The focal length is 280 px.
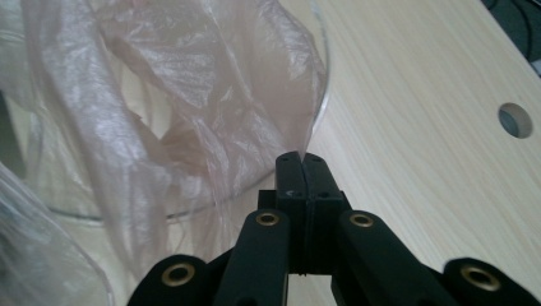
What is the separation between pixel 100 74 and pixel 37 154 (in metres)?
0.088

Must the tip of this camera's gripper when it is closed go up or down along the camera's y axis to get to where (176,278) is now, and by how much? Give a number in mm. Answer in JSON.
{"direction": "down", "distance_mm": 19}

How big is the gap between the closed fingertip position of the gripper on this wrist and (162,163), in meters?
0.152

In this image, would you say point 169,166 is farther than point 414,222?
No

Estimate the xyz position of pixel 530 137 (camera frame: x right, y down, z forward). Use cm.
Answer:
(32.9, -2.0, 34.9)

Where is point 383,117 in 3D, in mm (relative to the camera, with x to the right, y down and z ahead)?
(131, -40, 320)

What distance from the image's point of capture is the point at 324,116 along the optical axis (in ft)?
1.008

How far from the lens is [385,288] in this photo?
0.156 ft

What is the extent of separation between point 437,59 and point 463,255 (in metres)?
0.244

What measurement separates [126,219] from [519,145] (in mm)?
445

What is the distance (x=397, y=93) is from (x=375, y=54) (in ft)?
0.191

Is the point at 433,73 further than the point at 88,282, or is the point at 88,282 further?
the point at 433,73

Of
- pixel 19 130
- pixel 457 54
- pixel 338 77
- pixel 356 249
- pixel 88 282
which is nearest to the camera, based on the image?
pixel 356 249

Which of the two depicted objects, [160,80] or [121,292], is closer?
[121,292]

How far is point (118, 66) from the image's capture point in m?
0.268

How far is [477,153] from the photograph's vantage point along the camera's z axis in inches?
12.90

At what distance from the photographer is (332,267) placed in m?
0.078

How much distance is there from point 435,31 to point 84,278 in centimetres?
48.4

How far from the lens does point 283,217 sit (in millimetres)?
72

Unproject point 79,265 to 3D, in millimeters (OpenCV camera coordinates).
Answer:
(-149, 88, 215)

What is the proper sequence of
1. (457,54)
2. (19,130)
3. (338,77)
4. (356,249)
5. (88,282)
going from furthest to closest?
(457,54)
(338,77)
(19,130)
(88,282)
(356,249)

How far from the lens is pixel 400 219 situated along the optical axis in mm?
285

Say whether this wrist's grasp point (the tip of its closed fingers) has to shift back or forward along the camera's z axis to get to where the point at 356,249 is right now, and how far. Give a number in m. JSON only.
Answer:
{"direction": "back", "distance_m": 0.053}

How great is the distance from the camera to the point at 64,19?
240mm

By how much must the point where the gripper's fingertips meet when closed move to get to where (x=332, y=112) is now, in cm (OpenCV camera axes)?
(6.1, -5.1, 19.8)

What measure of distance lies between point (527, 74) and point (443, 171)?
219mm

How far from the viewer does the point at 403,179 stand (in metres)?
0.300
